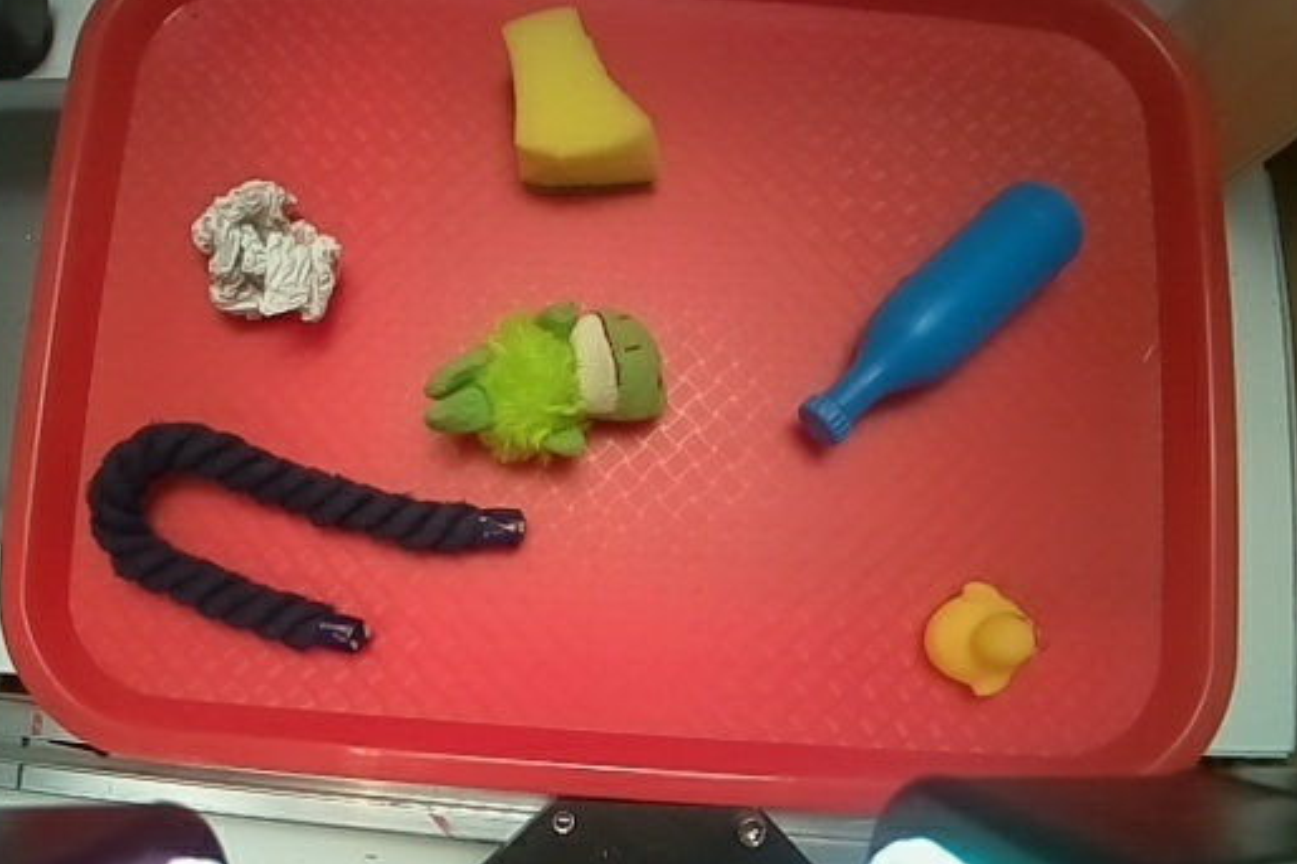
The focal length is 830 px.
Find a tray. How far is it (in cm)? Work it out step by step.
Location: (1169, 268)
Opposite edges: (23, 377), (1230, 377)
Apparent span = 1230 - 23 = 1207 px
Physical span ≈ 41.9 cm
Distance from the camera = focal length × physical span / apparent span = 830 × 41.9 / 1207 = 28.8 cm
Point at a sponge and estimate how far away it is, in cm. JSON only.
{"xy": [577, 104], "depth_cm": 26.9}
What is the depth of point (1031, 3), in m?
0.285
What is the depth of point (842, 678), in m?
0.276
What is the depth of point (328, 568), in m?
0.285
